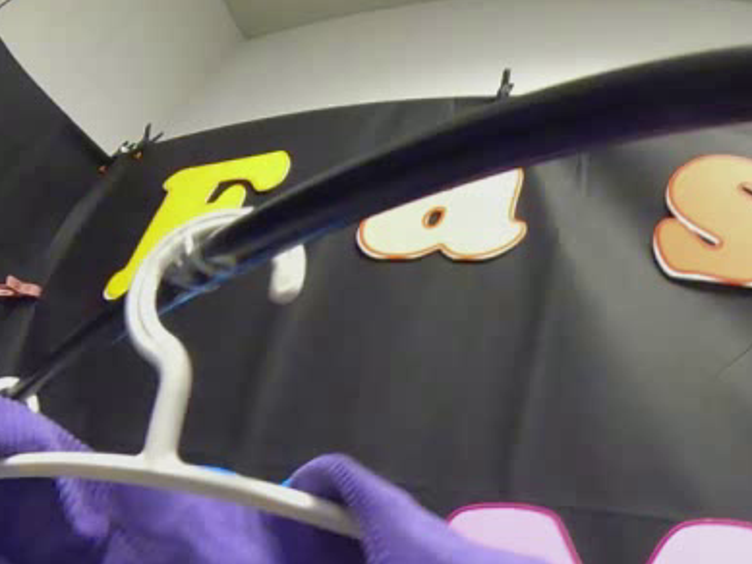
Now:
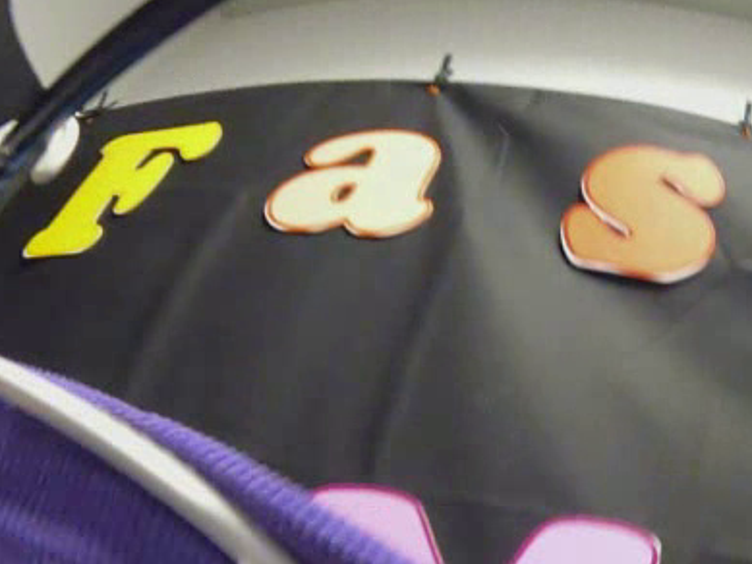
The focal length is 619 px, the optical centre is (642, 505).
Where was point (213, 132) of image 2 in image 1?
[281, 161]
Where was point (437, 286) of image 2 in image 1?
[545, 306]
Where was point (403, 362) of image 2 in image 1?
[523, 381]
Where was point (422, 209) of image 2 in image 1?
[516, 230]
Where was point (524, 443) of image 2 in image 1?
[646, 451]
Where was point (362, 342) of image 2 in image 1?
[480, 364]
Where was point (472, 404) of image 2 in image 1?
[595, 417]
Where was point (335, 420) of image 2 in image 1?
[465, 442]
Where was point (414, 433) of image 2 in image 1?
[543, 449]
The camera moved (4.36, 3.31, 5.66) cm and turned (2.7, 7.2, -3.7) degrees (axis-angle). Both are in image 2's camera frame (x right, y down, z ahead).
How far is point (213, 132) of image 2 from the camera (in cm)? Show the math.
Match in image 1: (281, 161)
Lens distortion: too large to triangulate
Depth ≈ 58.9 cm
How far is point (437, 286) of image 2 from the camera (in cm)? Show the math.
Match in image 1: (545, 306)
Lens distortion: too large to triangulate
Depth ≈ 61.9 cm
